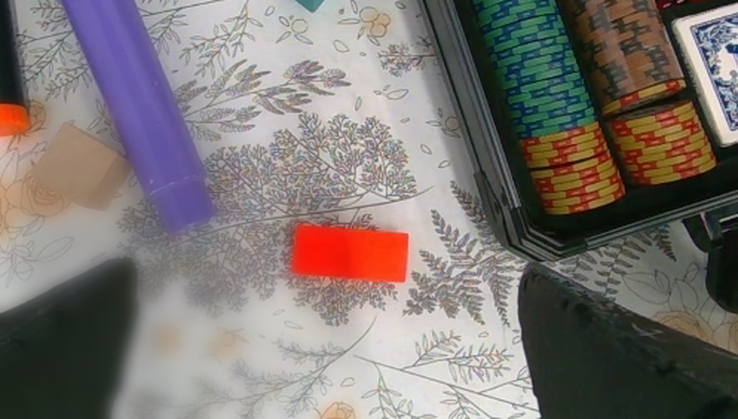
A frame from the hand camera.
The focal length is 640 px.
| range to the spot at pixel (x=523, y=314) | 15 centimeters |
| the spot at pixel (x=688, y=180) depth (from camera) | 30 centimeters |
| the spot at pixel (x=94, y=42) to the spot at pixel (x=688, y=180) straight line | 28 centimeters |
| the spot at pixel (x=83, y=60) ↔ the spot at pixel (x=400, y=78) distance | 17 centimeters |
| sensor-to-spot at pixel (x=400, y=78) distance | 33 centimeters |
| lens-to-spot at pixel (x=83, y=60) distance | 32 centimeters |
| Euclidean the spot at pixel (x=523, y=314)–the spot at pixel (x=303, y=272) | 17 centimeters |
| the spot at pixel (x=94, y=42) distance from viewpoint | 29 centimeters |
